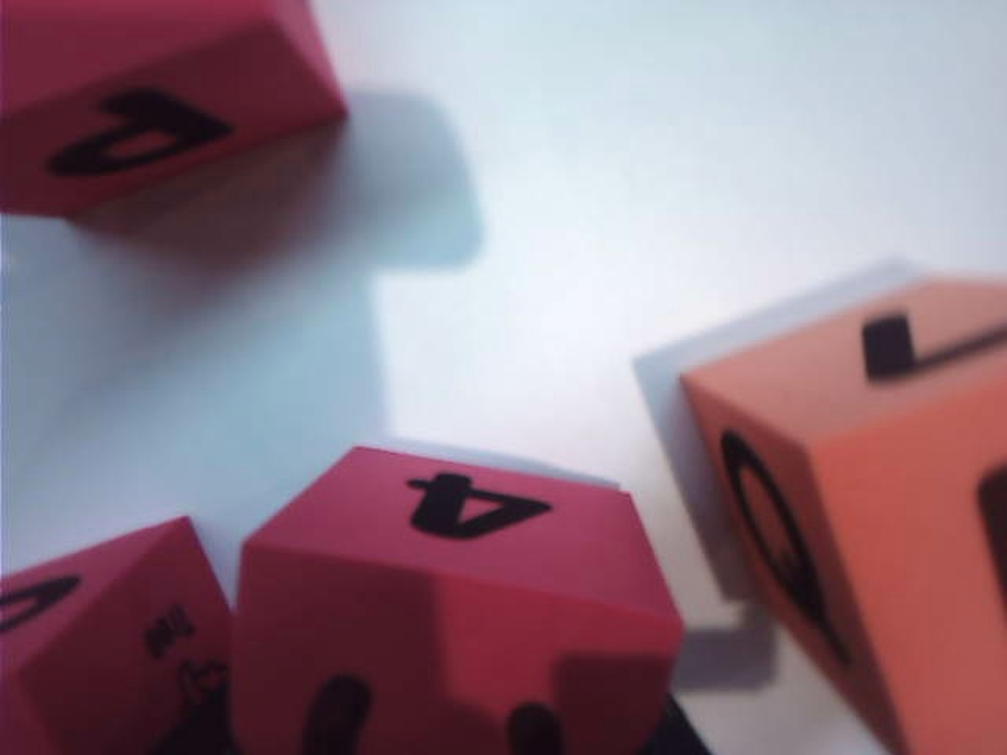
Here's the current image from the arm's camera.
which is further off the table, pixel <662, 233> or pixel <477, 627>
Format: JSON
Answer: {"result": "pixel <477, 627>"}
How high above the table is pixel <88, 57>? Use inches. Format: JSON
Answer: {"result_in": 2.0}
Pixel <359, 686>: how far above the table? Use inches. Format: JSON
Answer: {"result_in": 2.0}
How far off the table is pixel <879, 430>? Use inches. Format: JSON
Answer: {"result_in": 2.0}
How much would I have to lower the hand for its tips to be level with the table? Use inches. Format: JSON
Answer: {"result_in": 1.4}
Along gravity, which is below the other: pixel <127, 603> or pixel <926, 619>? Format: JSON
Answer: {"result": "pixel <127, 603>"}
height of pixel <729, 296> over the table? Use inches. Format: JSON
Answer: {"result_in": 0.0}
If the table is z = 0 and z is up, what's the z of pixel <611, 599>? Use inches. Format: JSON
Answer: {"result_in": 2.0}
